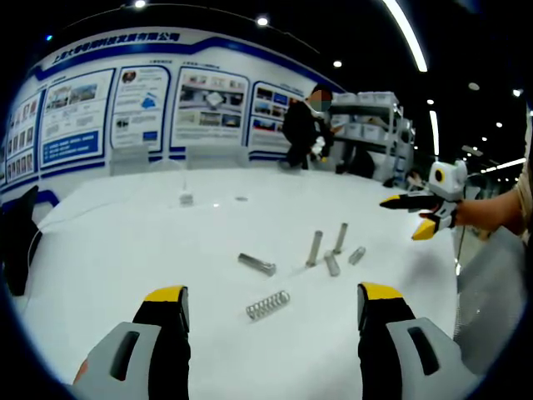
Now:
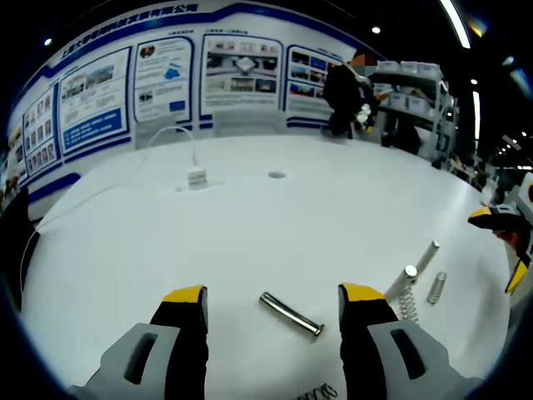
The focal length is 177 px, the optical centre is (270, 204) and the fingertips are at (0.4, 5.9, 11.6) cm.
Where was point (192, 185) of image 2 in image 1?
[181, 205]
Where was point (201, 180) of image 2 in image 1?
[188, 201]
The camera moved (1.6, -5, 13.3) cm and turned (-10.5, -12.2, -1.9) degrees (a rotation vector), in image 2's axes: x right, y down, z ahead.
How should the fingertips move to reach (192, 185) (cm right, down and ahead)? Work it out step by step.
In image 1: (181, 205)
Lens distortion: too large to triangulate
Estimated depth: about 29.8 cm
Right of the camera: about -14.1 cm
Down from the camera: about -3.4 cm
Offset = (right, down, depth) - fingertips = (-14.1, -3.4, 29.8) - (0.4, 5.9, 11.6) = (-14.5, -9.3, 18.2) cm
Would the fingertips close on that exact spot? no
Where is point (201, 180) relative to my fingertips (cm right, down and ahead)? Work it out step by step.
In image 1: (188, 201)
Lens distortion: too large to triangulate
Estimated depth: about 30.1 cm
Right of the camera: about -12.5 cm
Down from the camera: about -4.3 cm
Offset = (right, down, depth) - fingertips = (-12.5, -4.3, 30.1) - (0.4, 5.9, 11.6) = (-12.9, -10.2, 18.5) cm
Would the fingertips close on that exact spot? no
